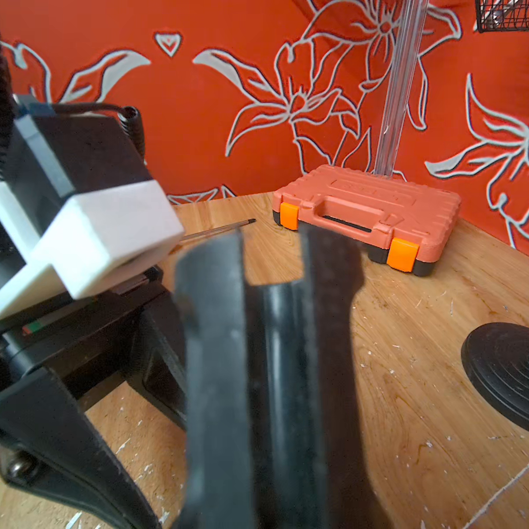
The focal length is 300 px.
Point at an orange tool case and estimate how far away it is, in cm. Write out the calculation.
Location: (396, 215)
Edge pixels: (279, 189), (448, 237)
Span in pixels = sqrt((448 - 279)**2 + (237 - 189)**2) = 176 px
Real span ~ 26.8 cm
Depth = focal length * real span / span in pixels = 300 * 26.8 / 176 = 45.7 cm
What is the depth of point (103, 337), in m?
0.141
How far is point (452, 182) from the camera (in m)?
0.604
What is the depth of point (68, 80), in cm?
48.9
